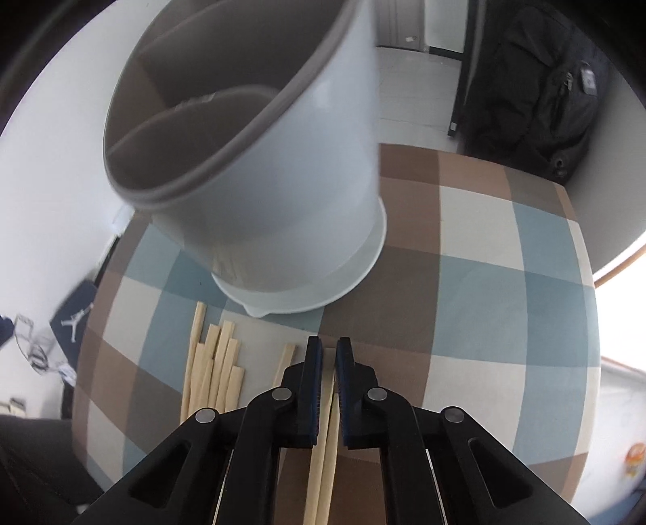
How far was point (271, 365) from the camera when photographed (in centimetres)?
12.3

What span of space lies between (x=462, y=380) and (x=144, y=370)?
19.6 cm

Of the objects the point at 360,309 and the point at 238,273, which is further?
the point at 360,309

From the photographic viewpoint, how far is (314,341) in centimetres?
11.4

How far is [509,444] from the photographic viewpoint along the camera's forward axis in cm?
8.6

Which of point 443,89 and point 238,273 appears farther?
point 443,89

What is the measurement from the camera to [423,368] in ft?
0.372

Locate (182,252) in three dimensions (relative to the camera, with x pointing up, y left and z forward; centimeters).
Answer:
(2.1, 11.1, 16.2)

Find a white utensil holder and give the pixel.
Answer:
(282, 181)

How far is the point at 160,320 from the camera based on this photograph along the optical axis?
141mm

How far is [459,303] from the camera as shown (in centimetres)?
12.4

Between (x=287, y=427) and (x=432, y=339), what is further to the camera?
(x=432, y=339)

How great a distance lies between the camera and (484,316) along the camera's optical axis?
119 mm

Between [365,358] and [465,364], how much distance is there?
54mm

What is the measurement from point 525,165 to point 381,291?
29.9 centimetres

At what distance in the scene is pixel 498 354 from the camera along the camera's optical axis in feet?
0.356

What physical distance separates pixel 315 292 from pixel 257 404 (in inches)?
2.01

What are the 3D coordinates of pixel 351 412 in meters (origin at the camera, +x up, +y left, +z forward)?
(-0.041, -0.007, 0.070)
